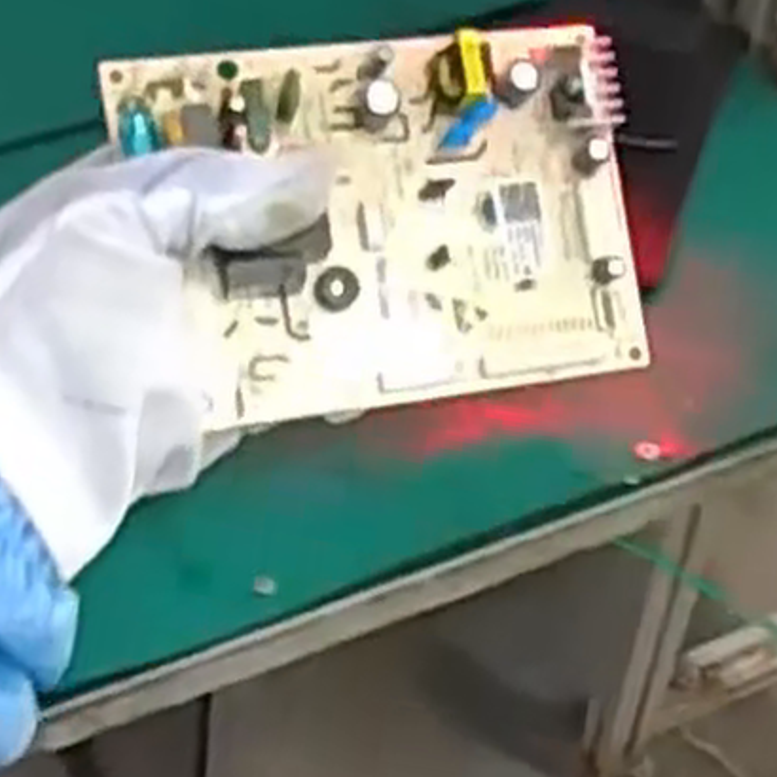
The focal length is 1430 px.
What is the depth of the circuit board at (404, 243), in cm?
38.9
